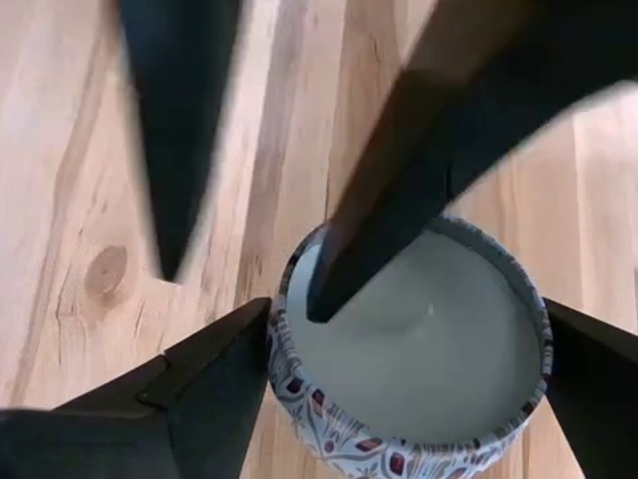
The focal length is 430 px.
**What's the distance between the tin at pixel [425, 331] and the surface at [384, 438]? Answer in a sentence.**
A straight line from the tin at pixel [425, 331] to the surface at [384, 438] would be 1.0 inches long.

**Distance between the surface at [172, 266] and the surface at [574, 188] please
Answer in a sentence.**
distance from the surface at [172, 266] to the surface at [574, 188] is roughly 11.7 inches

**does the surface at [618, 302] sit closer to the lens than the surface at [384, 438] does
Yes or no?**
no

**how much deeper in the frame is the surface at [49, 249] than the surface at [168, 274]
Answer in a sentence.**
The offset in depth of the surface at [49, 249] relative to the surface at [168, 274] is 6.1 inches.

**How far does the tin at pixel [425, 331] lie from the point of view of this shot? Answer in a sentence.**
The camera sees the tin at pixel [425, 331] at a depth of 3.6 inches.

